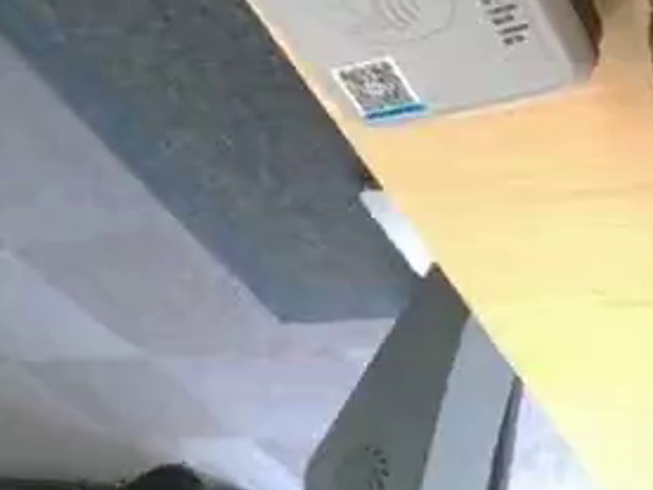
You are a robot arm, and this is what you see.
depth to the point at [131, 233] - 2.1 m
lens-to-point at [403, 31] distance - 0.3 m
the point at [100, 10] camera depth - 1.5 m
